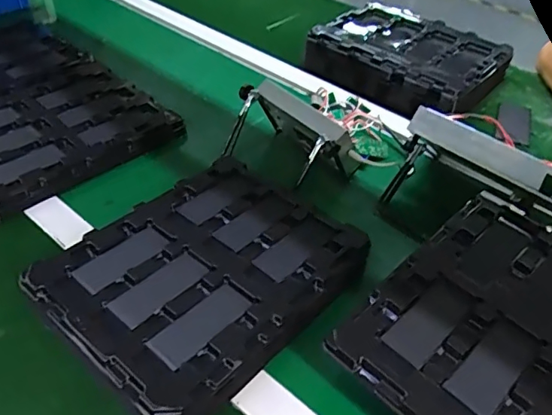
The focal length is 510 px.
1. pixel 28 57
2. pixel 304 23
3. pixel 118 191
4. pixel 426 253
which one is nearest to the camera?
pixel 426 253

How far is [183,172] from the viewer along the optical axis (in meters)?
0.67

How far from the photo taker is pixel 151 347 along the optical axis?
16.48 inches

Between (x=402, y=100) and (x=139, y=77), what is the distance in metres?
0.41

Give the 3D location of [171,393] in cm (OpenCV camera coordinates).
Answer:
(-8.0, 14.3, 38.7)

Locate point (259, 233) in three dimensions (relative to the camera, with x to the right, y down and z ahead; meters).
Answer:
(-0.018, 0.027, 0.533)

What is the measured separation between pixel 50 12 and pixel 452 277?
1.08 meters

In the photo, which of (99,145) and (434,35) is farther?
(434,35)

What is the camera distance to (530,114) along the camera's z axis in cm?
79.4

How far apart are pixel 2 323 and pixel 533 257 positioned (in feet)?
1.66

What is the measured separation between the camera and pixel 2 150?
2.070 ft

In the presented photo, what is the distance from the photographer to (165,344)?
1.390 feet

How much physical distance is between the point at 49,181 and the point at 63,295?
0.633 feet

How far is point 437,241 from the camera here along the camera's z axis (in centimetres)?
49.1

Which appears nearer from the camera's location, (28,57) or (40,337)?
(40,337)

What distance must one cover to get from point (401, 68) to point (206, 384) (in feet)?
1.83

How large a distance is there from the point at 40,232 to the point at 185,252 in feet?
0.58

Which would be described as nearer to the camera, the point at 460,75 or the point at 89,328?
the point at 89,328

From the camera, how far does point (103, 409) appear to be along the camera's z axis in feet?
1.35

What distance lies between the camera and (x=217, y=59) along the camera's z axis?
87.5 cm

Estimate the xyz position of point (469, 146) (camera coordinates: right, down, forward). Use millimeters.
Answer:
(217, -68, 567)

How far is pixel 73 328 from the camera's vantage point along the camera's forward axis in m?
0.43

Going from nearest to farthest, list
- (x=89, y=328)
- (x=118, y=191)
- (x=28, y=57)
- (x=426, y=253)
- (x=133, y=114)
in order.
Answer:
(x=89, y=328) → (x=426, y=253) → (x=118, y=191) → (x=133, y=114) → (x=28, y=57)
